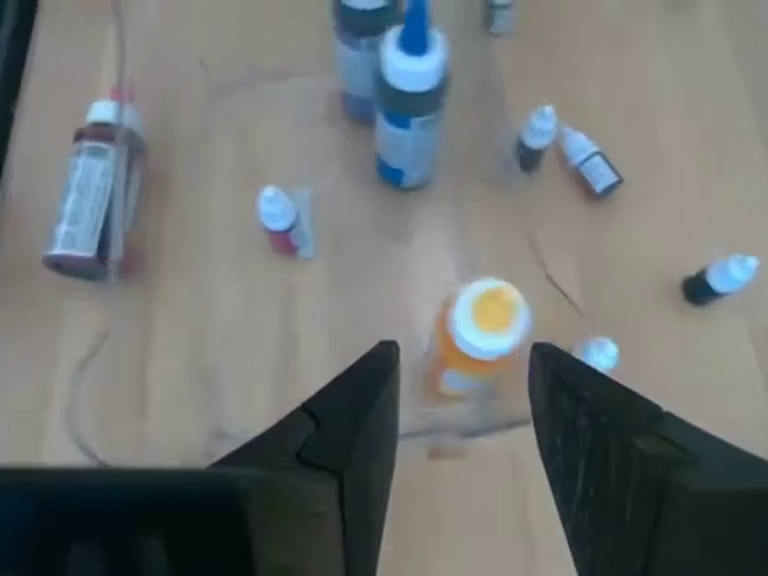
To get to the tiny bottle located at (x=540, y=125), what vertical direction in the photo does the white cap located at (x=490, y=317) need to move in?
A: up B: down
A: up
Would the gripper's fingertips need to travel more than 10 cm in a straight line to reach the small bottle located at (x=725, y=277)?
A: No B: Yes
B: Yes
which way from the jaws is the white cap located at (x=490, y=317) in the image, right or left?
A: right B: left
A: right
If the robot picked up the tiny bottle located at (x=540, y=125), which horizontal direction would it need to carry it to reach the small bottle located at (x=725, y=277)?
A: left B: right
B: right
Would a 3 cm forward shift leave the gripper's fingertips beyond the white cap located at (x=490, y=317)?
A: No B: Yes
A: No
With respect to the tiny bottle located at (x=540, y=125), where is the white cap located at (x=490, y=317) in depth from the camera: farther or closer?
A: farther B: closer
B: closer
